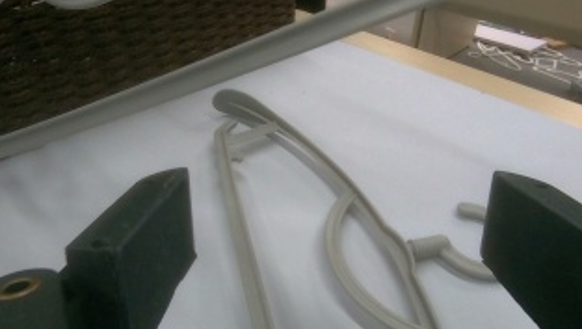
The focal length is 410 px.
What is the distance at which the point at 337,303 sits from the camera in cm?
23.5

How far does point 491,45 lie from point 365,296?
2294 mm

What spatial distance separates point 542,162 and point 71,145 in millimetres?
405

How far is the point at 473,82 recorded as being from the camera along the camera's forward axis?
1.590ft

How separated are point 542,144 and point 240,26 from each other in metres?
0.33

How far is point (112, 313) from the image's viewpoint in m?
0.07

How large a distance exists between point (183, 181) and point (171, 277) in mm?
21

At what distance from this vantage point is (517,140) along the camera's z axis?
0.36 m

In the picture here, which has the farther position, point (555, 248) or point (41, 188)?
point (41, 188)

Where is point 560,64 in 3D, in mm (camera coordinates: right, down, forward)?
(1344, -501, 1967)

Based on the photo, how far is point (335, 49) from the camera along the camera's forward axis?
20.41 inches

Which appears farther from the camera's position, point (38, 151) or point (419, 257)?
point (38, 151)

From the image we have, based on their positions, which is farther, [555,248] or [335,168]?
[335,168]

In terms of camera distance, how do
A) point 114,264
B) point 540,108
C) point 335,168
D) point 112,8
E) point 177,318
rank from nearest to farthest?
point 114,264 < point 177,318 < point 335,168 < point 112,8 < point 540,108

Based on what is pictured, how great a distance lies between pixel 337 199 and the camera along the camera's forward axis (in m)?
0.29

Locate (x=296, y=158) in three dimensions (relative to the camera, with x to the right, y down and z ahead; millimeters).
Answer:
(5, -5, 342)

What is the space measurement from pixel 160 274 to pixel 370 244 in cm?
20.6

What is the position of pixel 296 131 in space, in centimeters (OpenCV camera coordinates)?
(0.5, -2.9, 34.7)

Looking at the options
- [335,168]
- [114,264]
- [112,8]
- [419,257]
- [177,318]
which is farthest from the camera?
[112,8]

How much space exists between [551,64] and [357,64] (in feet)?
6.41

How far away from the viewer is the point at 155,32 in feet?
1.26

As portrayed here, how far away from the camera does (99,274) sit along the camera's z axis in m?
0.07

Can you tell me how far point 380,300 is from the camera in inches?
9.32
